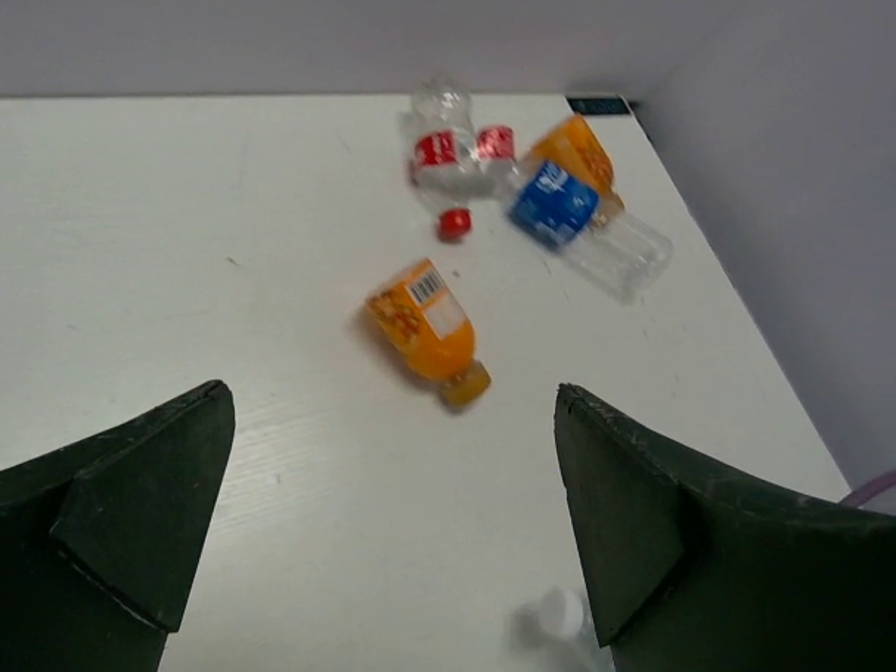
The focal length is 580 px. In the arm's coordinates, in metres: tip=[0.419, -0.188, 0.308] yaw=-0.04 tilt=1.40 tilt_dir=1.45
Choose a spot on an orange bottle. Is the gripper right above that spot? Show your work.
Orange bottle: at (421, 316)
Where the gripper would land: (229, 544)
Error right in the image ≈ 0.109 m
Error up in the image ≈ 0.161 m
Image right, in the arm's axes = (cos(yaw), sin(yaw)) = (cos(-0.04), sin(-0.04)) = (0.999, -0.040)
Image up, in the arm's axes = (-sin(yaw), cos(yaw)) = (0.040, 0.999)
Move = error right × image right + error up × image up = 0.109 × (0.999, -0.040) + 0.161 × (0.040, 0.999) = (0.115, 0.156) m
Target = tip + move = (0.419, -0.188) + (0.115, 0.156) = (0.534, -0.032) m
Length of the move = √(0.115² + 0.156²) = 0.194 m
Lined up (within 0.02 m)? 0.194 ≥ 0.02, so no
